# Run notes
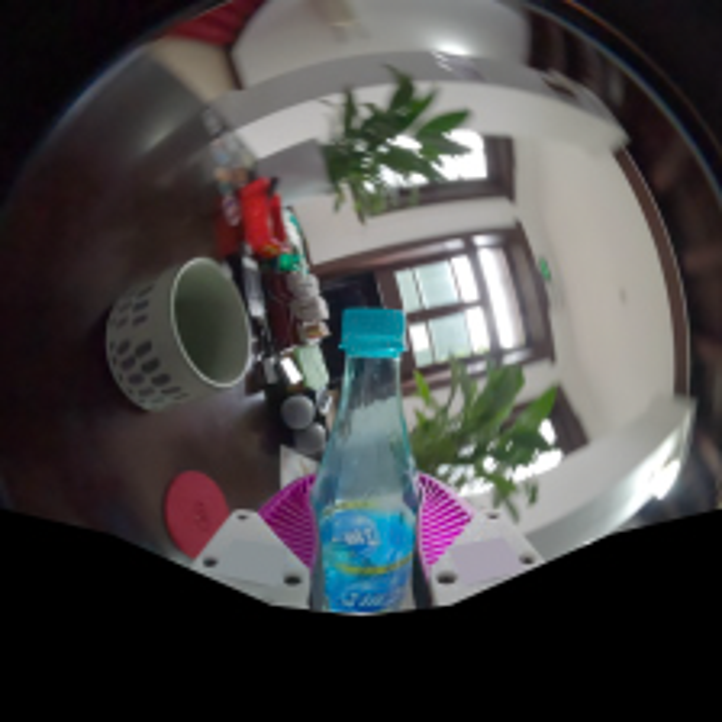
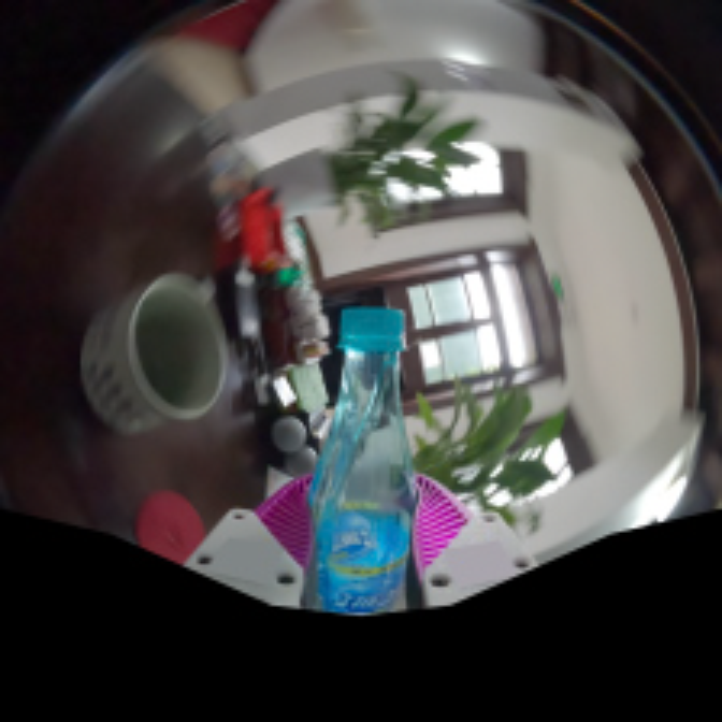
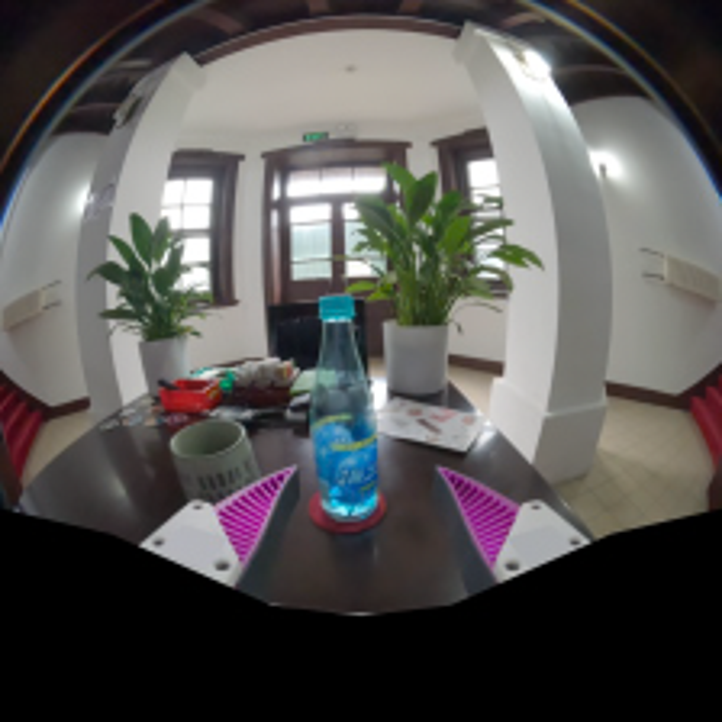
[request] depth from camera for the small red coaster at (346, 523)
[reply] The depth is 0.27 m.
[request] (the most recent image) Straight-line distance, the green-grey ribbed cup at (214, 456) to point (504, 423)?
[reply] 1.49 m
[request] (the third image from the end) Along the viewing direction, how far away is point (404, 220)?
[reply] Close to 3.17 m.
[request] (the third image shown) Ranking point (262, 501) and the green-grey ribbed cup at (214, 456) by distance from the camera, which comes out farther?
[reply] The green-grey ribbed cup at (214, 456) is farther.
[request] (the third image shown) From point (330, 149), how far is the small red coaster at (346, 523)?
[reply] Best guess: 3.84 m.
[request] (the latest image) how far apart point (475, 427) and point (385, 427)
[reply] Just about 0.17 m.
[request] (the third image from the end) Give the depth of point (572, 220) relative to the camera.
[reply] Looks like 2.20 m.
